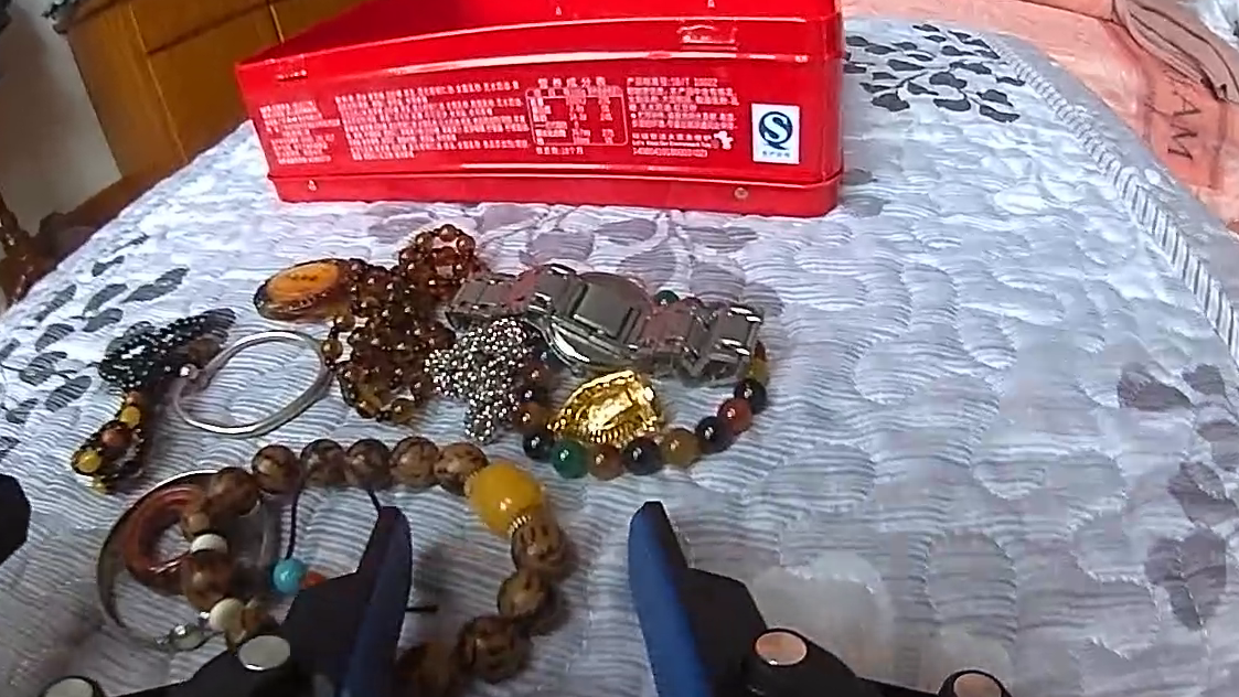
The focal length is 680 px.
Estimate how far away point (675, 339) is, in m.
0.156
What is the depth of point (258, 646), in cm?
7.5
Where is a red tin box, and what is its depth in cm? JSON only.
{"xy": [675, 73], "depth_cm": 19.4}
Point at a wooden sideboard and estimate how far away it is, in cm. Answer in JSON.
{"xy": [161, 42], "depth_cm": 131.8}
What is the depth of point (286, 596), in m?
0.124
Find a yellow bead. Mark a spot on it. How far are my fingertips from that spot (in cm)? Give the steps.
Where the fingertips would meet: pixel (525, 536), depth: about 12.9 cm
Yellow bead: pixel (498, 491), depth: about 13.2 cm
Ahead = object depth - fingertip depth = 13.2 - 12.9 = 0.3 cm
Right of the fingertips: about -0.5 cm
Down from the fingertips: about -0.9 cm
Straight-line distance = sqrt(ahead^2 + right^2 + down^2) = sqrt(0.3^2 + (-0.5)^2 + (-0.9)^2) = 1.1 cm
